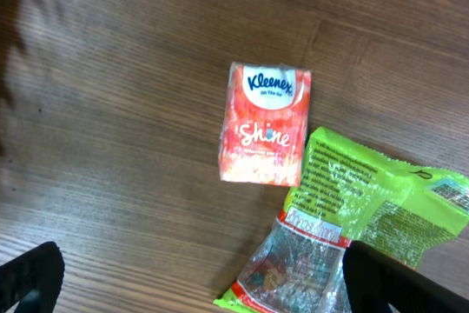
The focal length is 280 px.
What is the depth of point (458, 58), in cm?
20.0
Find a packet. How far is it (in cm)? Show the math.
Position in the image: (268, 90)
Endpoints: (258, 183), (270, 66)
Apparent size = sqrt((270 - 258)^2 + (183 - 66)^2) = 118 px
Physical size ≈ 7.3 cm
Depth = focal length * physical size / apparent size = 280 * 7.3 / 118 = 17.3 cm
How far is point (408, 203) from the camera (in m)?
0.21
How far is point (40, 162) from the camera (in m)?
0.21
